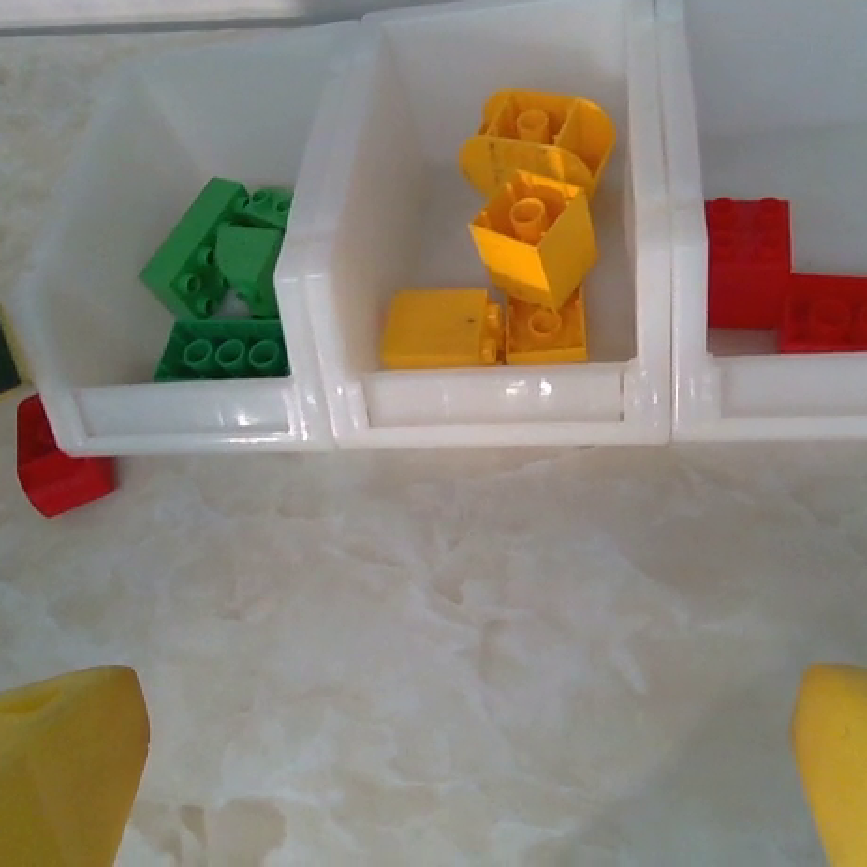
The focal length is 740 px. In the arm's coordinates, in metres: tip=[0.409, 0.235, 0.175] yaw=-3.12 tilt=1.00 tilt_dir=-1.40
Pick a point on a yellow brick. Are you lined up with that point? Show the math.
Yellow brick: at (534, 238)
Going straight down, the gripper lands at: (584, 795)
Gap right in the picture ≈ 0.002 m
Gap up in the picture ≈ 0.181 m
Picture right, in the arm's axes = (cos(yaw), sin(yaw)) = (cos(-3.12), sin(-3.12)) = (-1.000, -0.022)
Picture up, in the arm's axes = (-sin(yaw), cos(yaw)) = (0.022, -1.000)
Move = gap right × picture right + gap up × picture up = 0.002 × (-1.000, -0.022) + 0.181 × (0.022, -1.000) = (0.002, -0.181) m
New position = tip + move = (0.409, 0.235) + (0.002, -0.181) = (0.411, 0.054) m
Length of the move = √(0.002² + (-0.181)²) = 0.181 m
Lined up (within 0.02 m)? 0.181 ≥ 0.02, so no
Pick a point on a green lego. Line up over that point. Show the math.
Green lego: at (180, 276)
Going straight down, the gripper lands at: (584, 795)
Gap right in the picture ≈ -0.159 m
Gap up in the picture ≈ 0.210 m
Picture right, in the arm's axes = (cos(yaw), sin(yaw)) = (cos(-3.12), sin(-3.12)) = (-1.000, -0.022)
Picture up, in the arm's axes = (-sin(yaw), cos(yaw)) = (0.022, -1.000)
Move = gap right × picture right + gap up × picture up = -0.159 × (-1.000, -0.022) + 0.210 × (0.022, -1.000) = (0.164, -0.207) m
New position = tip + move = (0.409, 0.235) + (0.164, -0.207) = (0.573, 0.028) m
Length of the move = √(0.164² + (-0.207)²) = 0.264 m
Lined up to begin with (within 0.02 m)? 0.264 ≥ 0.02, so no
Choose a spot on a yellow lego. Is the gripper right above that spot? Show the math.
Yellow lego: at (439, 328)
Going straight down, the gripper lands at: (584, 795)
Gap right in the picture ≈ -0.039 m
Gap up in the picture ≈ 0.159 m
Picture right, in the arm's axes = (cos(yaw), sin(yaw)) = (cos(-3.12), sin(-3.12)) = (-1.000, -0.022)
Picture up, in the arm's axes = (-sin(yaw), cos(yaw)) = (0.022, -1.000)
Move = gap right × picture right + gap up × picture up = -0.039 × (-1.000, -0.022) + 0.159 × (0.022, -1.000) = (0.042, -0.158) m
New position = tip + move = (0.409, 0.235) + (0.042, -0.158) = (0.451, 0.077) m
Length of the move = √(0.042² + (-0.158)²) = 0.163 m
Lined up (within 0.02 m)? 0.163 ≥ 0.02, so no
